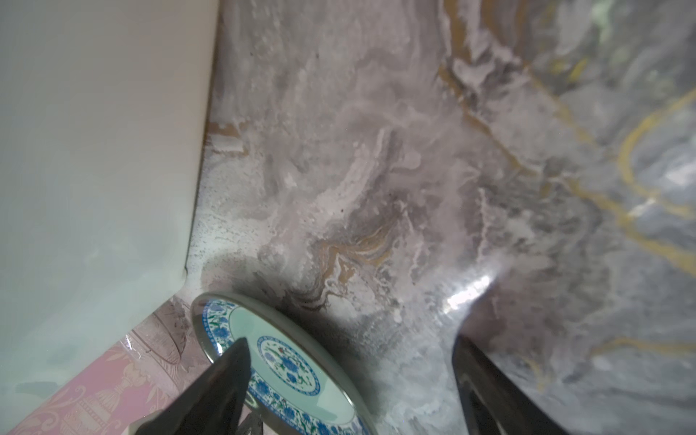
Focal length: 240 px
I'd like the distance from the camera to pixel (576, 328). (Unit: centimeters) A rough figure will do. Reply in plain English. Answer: 7 cm from the camera.
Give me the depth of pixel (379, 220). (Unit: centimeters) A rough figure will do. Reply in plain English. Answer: Looks like 9 cm.
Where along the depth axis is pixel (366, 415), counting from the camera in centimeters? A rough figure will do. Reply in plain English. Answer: It's about 12 cm away.
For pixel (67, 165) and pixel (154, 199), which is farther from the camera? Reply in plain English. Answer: Pixel (154, 199) is deeper.
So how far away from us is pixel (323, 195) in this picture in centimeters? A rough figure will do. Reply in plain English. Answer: 9 cm, roughly.
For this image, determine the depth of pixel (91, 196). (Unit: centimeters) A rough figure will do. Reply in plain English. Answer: 8 cm.
